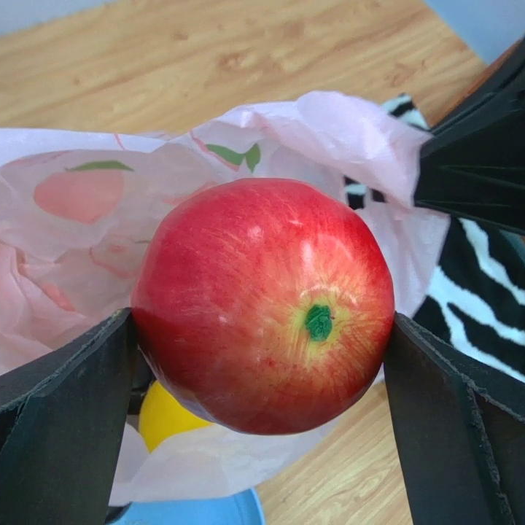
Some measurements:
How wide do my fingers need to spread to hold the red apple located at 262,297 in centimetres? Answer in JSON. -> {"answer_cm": 7.0}
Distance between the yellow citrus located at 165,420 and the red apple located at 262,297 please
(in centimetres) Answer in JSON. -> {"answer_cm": 24.1}
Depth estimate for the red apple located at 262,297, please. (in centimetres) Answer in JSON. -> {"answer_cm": 11.3}
